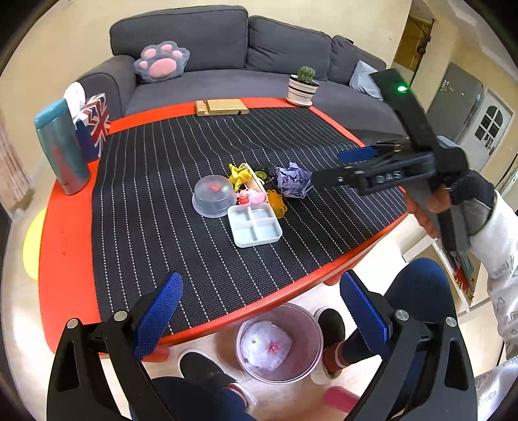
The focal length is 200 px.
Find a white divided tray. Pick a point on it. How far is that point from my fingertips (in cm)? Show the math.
Where the fingertips would meet: at (261, 271), depth: about 13.1 cm
White divided tray: at (254, 226), depth: about 23.5 cm
Forward = object depth - fingertip depth = 23.5 - 13.1 = 10.4 cm
Right of the fingertips: about -0.8 cm
Down from the fingertips: about -2.6 cm
Distance = sqrt(forward^2 + right^2 + down^2) = sqrt(10.4^2 + (-0.8)^2 + (-2.6)^2) = 10.7 cm
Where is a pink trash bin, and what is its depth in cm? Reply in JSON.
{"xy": [279, 343], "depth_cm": 53.5}
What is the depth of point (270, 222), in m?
0.24
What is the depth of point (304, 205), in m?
0.29
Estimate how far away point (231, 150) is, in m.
0.33
